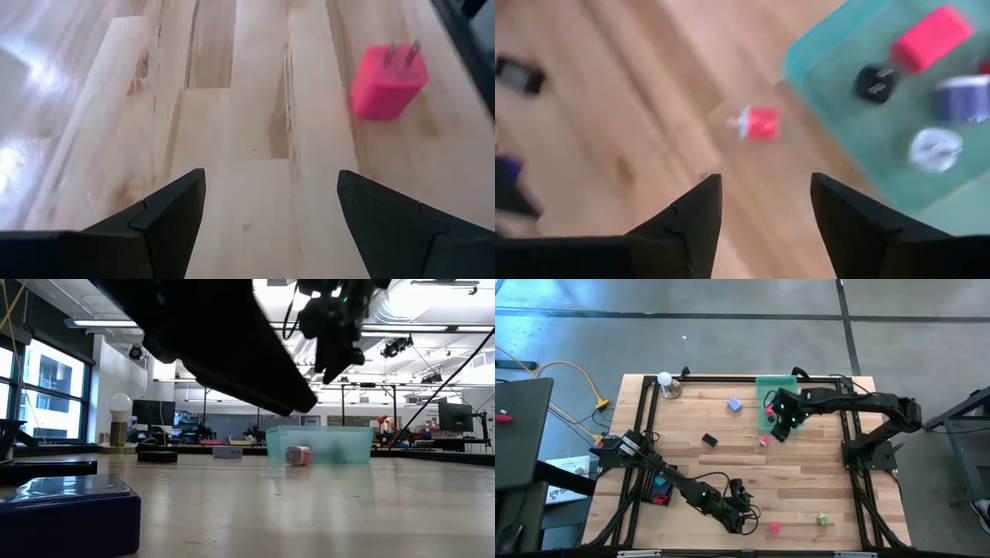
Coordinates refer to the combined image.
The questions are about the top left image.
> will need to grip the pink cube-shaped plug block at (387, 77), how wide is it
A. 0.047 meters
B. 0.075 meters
A
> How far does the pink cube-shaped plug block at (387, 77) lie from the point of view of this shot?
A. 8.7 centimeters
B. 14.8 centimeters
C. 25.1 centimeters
B
